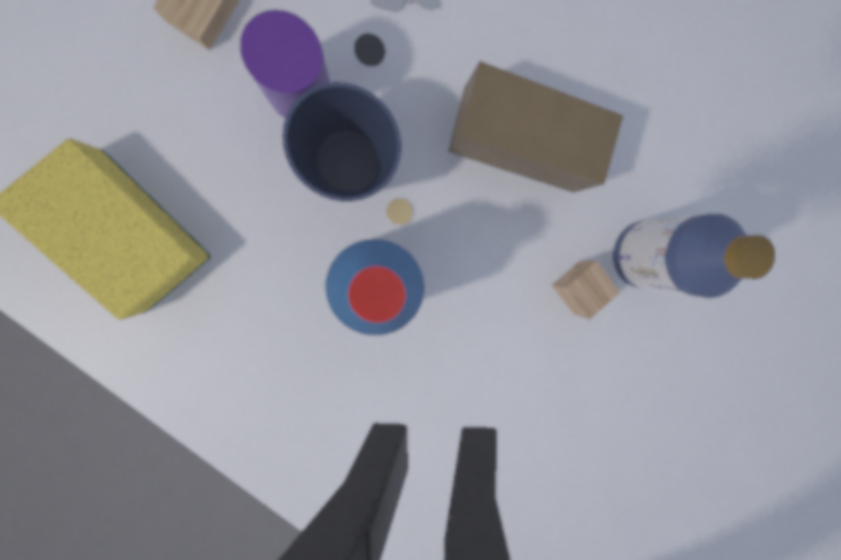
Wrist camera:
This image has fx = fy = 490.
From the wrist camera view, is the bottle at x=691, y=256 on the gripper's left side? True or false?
False

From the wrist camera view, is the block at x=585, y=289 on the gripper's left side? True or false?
False

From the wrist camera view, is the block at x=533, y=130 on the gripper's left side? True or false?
False

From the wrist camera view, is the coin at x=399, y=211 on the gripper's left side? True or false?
True

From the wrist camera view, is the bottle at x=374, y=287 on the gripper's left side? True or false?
True

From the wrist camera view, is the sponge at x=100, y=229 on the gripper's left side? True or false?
True

